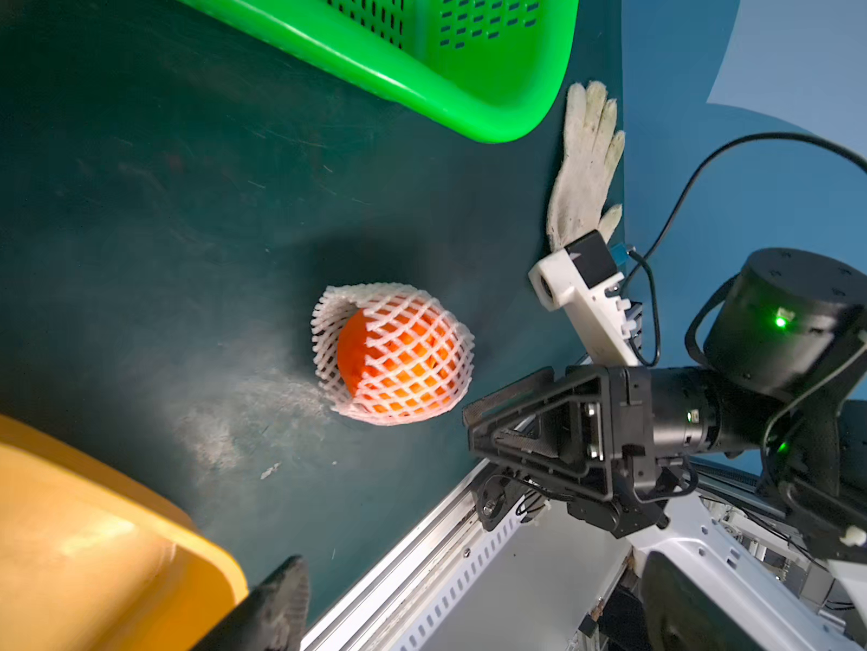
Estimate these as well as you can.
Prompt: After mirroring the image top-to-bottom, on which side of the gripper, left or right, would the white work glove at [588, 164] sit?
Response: Right

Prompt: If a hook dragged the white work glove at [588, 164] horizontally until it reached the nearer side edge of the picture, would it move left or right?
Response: Right

